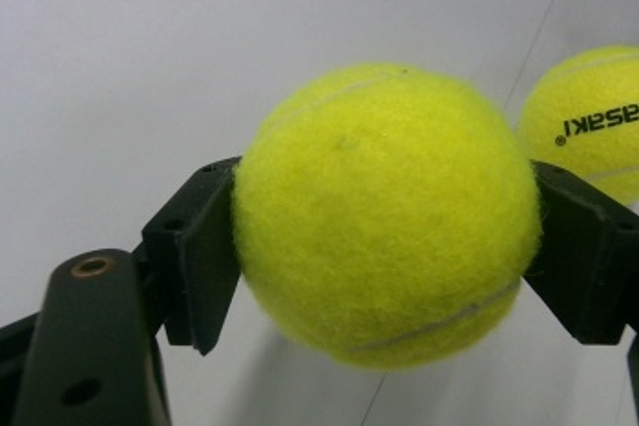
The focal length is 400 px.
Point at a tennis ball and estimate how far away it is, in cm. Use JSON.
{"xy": [386, 205], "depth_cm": 5.6}
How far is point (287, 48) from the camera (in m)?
0.206
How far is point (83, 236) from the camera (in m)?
0.155
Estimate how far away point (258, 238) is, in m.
0.065
